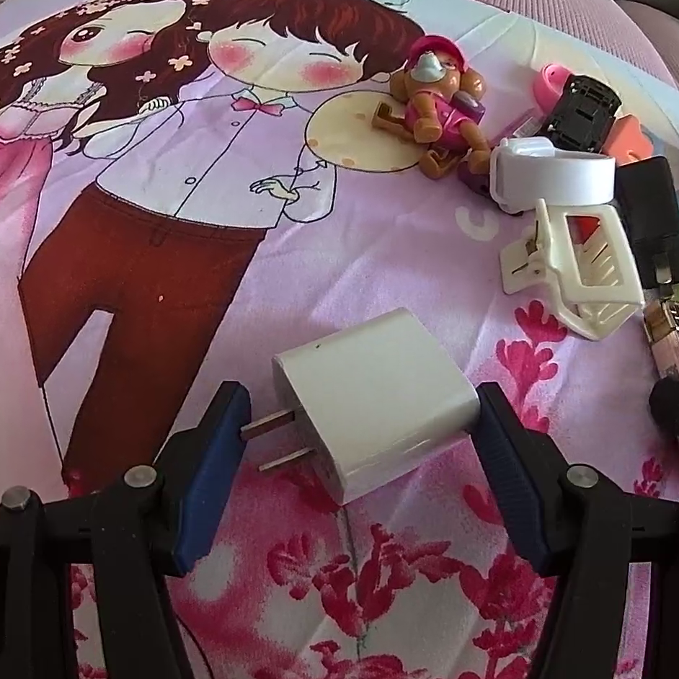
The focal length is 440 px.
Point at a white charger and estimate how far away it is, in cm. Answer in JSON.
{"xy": [376, 398], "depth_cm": 10.4}
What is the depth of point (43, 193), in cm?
15.0
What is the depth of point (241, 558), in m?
0.101
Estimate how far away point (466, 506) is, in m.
0.118
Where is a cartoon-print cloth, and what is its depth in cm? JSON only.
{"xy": [396, 602], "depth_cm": 9.9}
